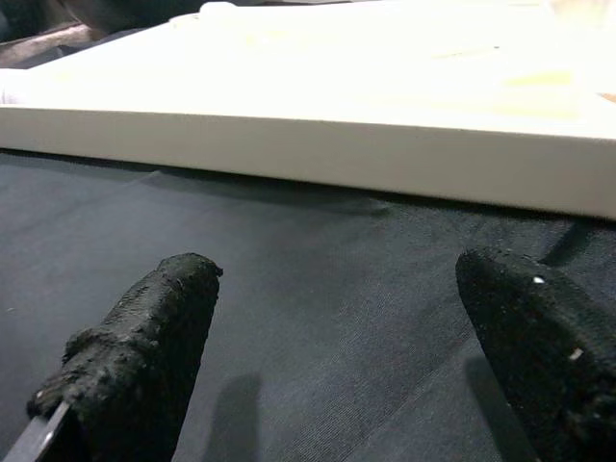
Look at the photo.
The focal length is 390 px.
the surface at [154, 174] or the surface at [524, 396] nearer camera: the surface at [524, 396]
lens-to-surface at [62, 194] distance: 24.3 cm
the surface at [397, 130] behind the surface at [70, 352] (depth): 9.5 cm
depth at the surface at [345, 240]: 17.5 cm
